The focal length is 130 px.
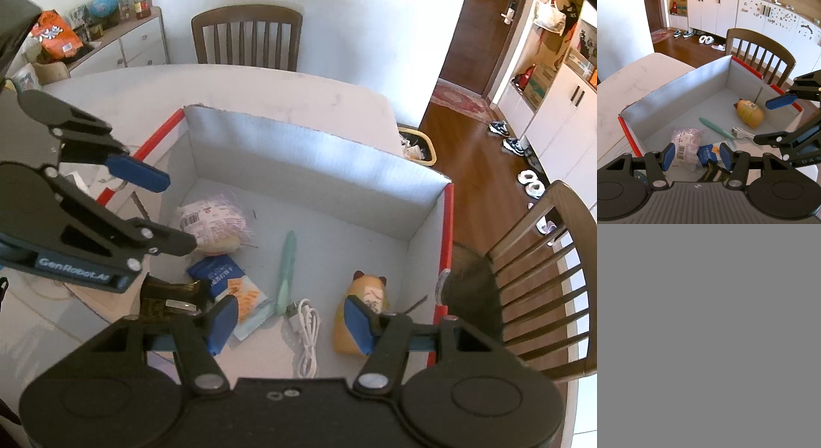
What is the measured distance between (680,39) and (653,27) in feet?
2.793

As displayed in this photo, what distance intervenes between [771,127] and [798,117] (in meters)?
0.093

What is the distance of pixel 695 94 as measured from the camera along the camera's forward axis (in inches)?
11.54

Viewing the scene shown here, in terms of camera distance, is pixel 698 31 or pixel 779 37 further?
pixel 698 31

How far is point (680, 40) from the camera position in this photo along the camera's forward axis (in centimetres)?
207.0

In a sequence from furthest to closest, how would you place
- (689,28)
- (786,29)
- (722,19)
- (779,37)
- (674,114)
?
1. (689,28)
2. (722,19)
3. (779,37)
4. (786,29)
5. (674,114)

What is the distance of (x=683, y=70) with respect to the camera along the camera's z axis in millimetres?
410

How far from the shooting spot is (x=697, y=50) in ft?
6.093

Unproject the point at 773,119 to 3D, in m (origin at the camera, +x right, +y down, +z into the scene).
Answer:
(0.157, 0.016, 0.285)

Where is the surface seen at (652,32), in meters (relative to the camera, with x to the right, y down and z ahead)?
(-1.204, -1.795, 2.294)

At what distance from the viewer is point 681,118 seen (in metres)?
0.302

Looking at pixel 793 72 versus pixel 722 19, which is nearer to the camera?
pixel 793 72

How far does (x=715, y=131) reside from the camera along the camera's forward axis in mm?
288

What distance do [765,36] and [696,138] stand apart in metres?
0.698

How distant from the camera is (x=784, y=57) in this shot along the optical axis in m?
0.570

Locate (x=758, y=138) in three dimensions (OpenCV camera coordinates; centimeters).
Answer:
(6.8, 3.5, 16.3)

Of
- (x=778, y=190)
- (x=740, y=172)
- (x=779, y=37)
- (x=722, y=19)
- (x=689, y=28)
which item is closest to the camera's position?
(x=778, y=190)

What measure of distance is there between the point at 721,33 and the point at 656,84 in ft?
6.174

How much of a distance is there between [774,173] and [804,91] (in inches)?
5.21

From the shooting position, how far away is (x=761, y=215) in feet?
0.118

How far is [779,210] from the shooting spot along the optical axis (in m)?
0.036

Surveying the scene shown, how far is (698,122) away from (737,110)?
9.4cm
